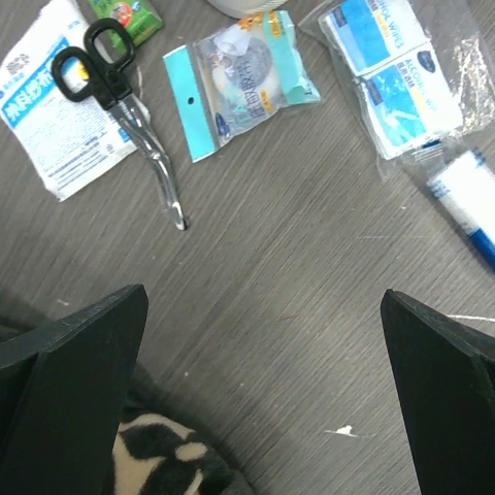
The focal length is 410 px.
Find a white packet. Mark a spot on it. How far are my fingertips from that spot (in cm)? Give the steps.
Where the fingertips would meet: pixel (262, 295), depth: about 14.9 cm
White packet: pixel (74, 141), depth: about 28.9 cm
Forward = object depth - fingertip depth = 28.9 - 14.9 = 14.0 cm
Right of the fingertips: about -13.7 cm
Down from the fingertips: about -9.5 cm
Total distance = sqrt(forward^2 + right^2 + down^2) = sqrt(14.0^2 + (-13.7)^2 + (-9.5)^2) = 21.8 cm
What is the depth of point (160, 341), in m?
0.318
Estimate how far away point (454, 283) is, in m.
0.262
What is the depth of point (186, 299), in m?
0.307
